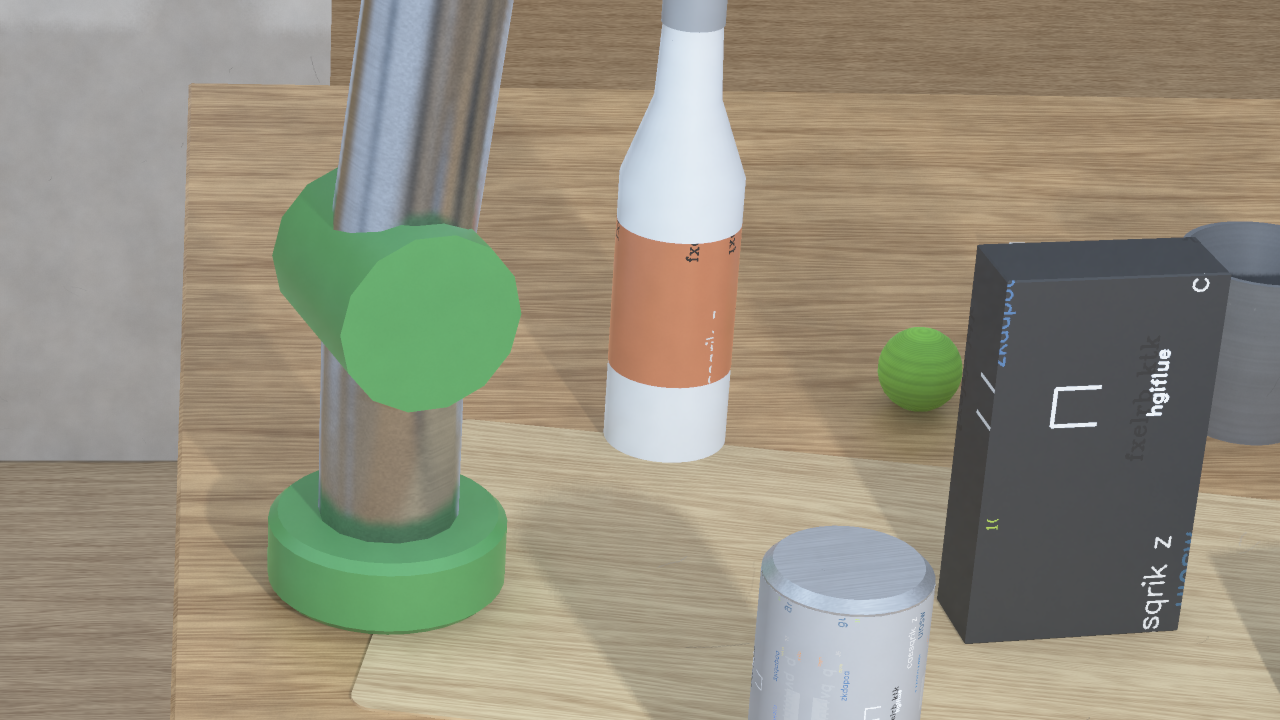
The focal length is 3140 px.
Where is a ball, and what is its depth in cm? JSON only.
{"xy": [920, 369], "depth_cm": 156.5}
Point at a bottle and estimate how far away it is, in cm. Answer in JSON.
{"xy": [677, 253], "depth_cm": 147.3}
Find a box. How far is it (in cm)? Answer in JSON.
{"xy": [1080, 437], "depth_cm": 134.4}
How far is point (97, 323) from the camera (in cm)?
288.8
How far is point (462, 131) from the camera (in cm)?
128.7
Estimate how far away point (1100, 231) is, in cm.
182.5
